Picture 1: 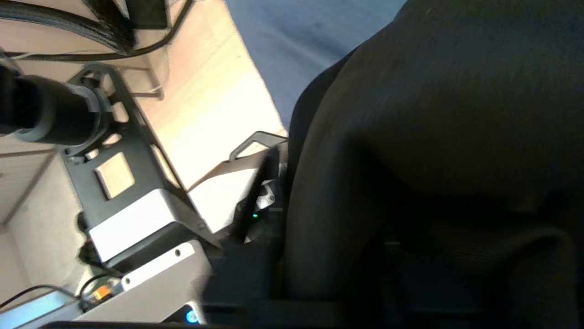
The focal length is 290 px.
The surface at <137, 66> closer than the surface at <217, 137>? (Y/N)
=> N
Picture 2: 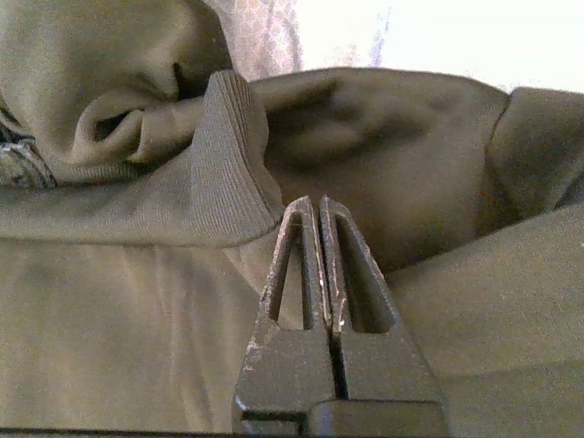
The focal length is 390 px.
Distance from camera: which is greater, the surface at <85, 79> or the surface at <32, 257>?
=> surface at <32, 257>
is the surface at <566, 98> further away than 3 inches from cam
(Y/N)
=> Y
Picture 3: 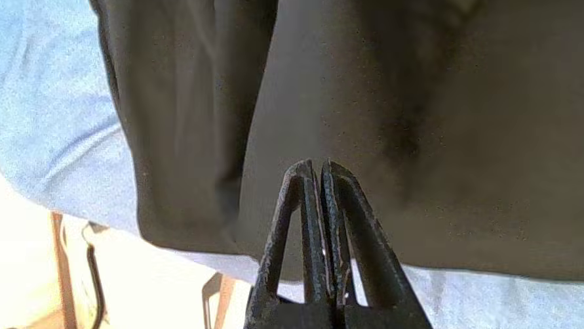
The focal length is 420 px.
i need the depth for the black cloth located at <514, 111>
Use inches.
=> 8.7
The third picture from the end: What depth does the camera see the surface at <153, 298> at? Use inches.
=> 12.6
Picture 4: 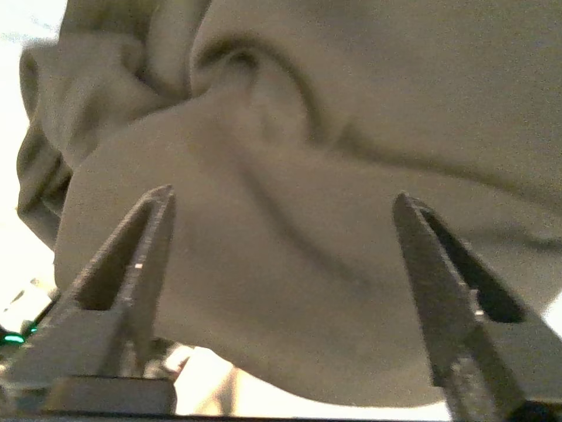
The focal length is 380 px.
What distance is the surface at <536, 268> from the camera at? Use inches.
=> 9.5
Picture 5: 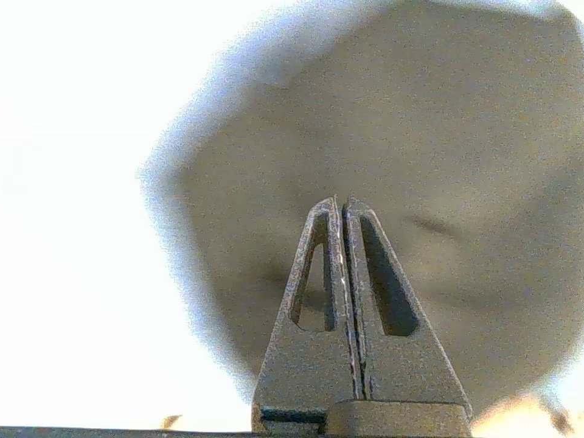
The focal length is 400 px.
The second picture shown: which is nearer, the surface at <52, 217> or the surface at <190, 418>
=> surface at <190, 418>
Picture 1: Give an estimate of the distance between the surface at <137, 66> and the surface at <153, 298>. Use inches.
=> 60.7
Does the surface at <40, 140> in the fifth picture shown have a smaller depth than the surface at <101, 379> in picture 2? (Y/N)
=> N
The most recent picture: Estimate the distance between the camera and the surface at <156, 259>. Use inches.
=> 11.1
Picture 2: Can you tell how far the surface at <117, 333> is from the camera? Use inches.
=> 7.8
